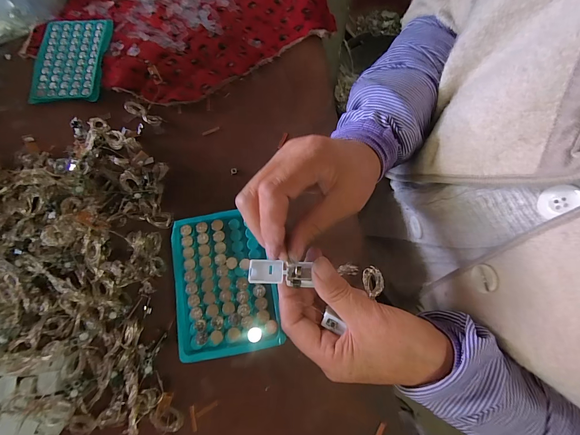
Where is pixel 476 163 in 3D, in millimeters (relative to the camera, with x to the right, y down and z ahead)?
(144, -41, 225)

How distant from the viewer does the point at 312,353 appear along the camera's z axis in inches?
8.60

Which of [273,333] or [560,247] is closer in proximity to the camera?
[560,247]

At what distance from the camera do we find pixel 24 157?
338mm

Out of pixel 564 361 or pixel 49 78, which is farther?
pixel 49 78

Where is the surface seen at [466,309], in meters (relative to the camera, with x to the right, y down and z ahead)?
(0.148, 0.077, 0.243)

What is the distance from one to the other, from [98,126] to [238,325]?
0.27m

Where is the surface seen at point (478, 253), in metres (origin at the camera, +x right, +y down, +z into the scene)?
(0.159, 0.030, 0.246)

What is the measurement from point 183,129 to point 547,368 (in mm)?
410

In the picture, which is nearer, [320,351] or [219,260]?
[320,351]

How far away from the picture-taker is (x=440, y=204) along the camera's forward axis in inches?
10.24

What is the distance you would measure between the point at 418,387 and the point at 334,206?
145mm

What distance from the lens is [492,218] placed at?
0.740 ft

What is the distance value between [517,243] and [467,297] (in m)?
0.06

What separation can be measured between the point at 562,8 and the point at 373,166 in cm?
14.2

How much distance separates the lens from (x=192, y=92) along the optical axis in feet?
1.21

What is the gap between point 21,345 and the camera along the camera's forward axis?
0.940ft

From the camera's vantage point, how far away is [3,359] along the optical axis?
28.3cm

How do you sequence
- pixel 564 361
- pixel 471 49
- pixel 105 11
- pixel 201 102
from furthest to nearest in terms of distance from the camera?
pixel 105 11 → pixel 201 102 → pixel 471 49 → pixel 564 361

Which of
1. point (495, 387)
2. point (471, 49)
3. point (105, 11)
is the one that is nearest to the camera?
point (495, 387)

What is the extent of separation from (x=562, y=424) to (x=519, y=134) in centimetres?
21.3

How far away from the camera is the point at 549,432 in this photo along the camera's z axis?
0.21m

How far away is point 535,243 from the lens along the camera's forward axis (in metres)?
0.20
